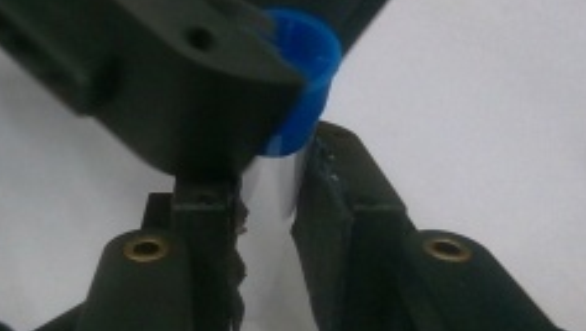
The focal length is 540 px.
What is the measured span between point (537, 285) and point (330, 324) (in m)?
0.162

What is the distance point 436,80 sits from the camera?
29.4cm

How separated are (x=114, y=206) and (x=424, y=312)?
177 mm

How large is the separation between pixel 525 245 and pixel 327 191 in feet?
0.559

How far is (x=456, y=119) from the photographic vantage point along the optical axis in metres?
0.280

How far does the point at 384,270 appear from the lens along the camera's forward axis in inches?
3.75

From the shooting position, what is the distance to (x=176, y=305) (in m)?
0.071

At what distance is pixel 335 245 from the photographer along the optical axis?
96 millimetres

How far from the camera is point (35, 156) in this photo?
9.30 inches

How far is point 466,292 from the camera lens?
0.261 ft

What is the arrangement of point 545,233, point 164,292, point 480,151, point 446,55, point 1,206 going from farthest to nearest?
1. point 446,55
2. point 480,151
3. point 545,233
4. point 1,206
5. point 164,292

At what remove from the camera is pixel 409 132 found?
10.69 inches

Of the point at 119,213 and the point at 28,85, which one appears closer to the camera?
the point at 119,213

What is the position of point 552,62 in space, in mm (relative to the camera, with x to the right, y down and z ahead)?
(138, -56, 311)

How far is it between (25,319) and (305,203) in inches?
5.59

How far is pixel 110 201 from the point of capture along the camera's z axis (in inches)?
9.01

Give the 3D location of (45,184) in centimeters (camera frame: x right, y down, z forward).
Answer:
(-11.1, 0.9, 22.9)

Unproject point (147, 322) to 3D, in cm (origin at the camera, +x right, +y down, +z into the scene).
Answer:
(-1.9, 2.0, 6.8)

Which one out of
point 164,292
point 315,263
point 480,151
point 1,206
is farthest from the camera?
point 480,151

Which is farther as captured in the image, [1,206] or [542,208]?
[542,208]

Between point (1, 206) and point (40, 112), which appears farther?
point (40, 112)
